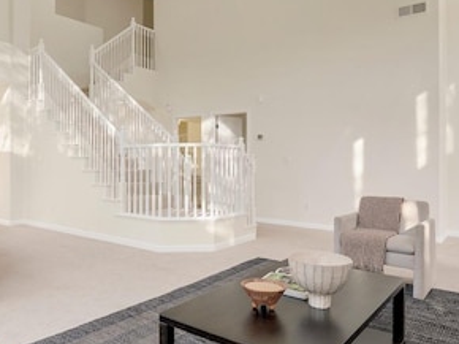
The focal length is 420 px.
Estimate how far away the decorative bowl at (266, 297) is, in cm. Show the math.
Endpoints: (242, 288), (285, 288)
Actual size: about 20.6 cm
Apparent size = 285 - 242 = 43 px
Depth = focal length * actual size / apparent size = 420 * 20.6 / 43 = 201.2 cm
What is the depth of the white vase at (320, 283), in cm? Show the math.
Endpoints: (288, 264), (353, 264)
Actual size: about 31.3 cm
Apparent size = 353 - 288 = 65 px
Depth = focal length * actual size / apparent size = 420 * 31.3 / 65 = 202.2 cm
